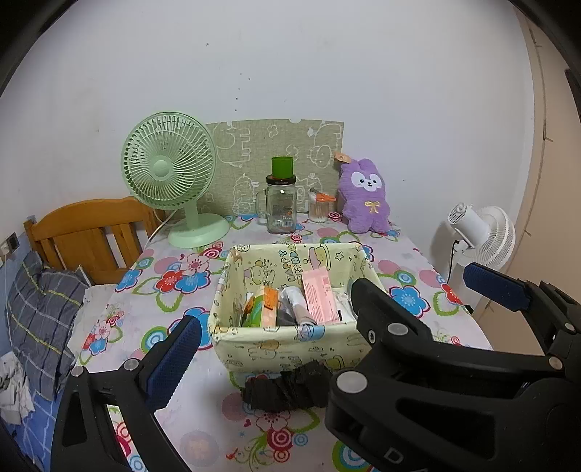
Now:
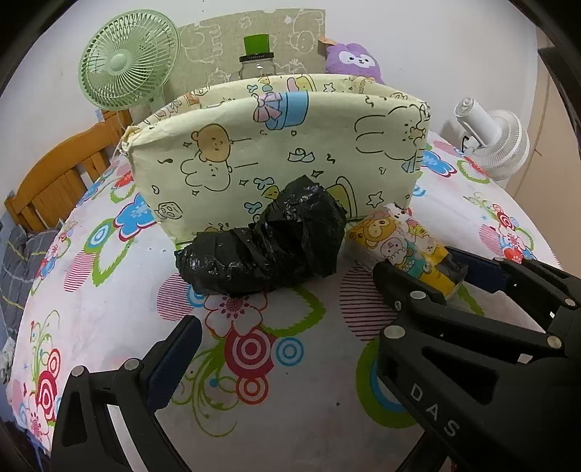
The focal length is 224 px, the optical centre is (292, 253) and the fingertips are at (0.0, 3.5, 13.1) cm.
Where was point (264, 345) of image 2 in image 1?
[288, 436]
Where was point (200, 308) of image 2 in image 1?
[251, 415]
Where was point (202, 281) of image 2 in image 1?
[253, 400]
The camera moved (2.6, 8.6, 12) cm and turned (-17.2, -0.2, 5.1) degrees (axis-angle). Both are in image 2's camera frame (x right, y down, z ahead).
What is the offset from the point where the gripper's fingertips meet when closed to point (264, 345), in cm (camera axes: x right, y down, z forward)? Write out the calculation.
Same point in image 1: (288, 436)
Lens distortion: too large to triangulate
Estimated depth: about 11.5 cm
Right of the camera: about -1.5 cm
Down from the camera: about 5.0 cm
Offset = (right, down, depth) - fingertips = (-1.5, 5.0, 11.5) - (0.0, 3.5, 13.1) = (-1.5, 1.5, -1.6) cm
If I closed now, would that point be between the fingertips? maybe
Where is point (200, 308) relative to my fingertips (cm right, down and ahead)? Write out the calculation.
Same point in image 1: (251, 415)
Lens distortion: significant, but it mostly cancels in the depth
With the camera's turn undone = (251, 415) rotated by (17.2, 0.2, -5.1) degrees = (267, 331)
Shift in x = 267 - 200 = 67 px
Pixels from centre = 267 - 292 = -25 px
Depth = (focal length * move right - pixels from centre * move ahead) / shift = (224 * 2.6 - (-25) * 12) / 67 = (582.4 - (-300)) / 67 = 882.4 / 67 = 13.2 cm
Right of the camera: about -5.9 cm
Down from the camera: about 3.5 cm
Offset = (right, down, depth) - fingertips = (-5.9, 3.5, 13.2) - (0.0, 3.5, 13.1) = (-5.9, 0.0, 0.1) cm
If I closed now, would that point be between the fingertips? no
